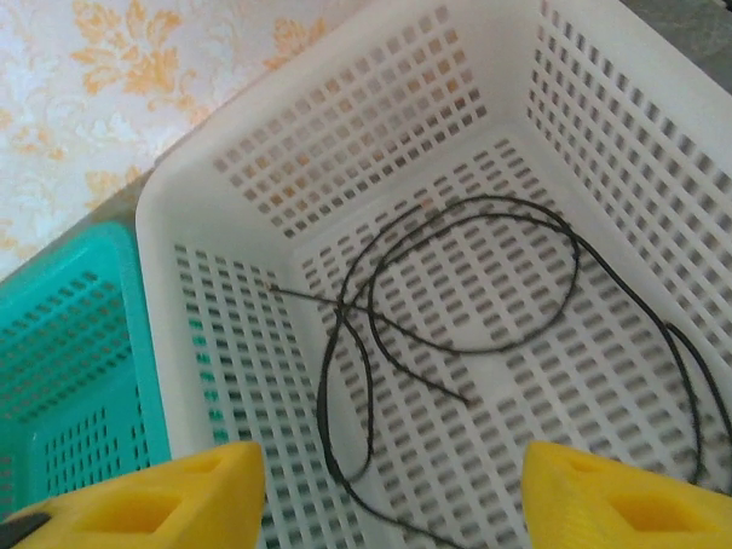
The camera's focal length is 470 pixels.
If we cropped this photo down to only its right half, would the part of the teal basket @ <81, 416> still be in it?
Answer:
no
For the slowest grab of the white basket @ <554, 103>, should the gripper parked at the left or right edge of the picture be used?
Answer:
left
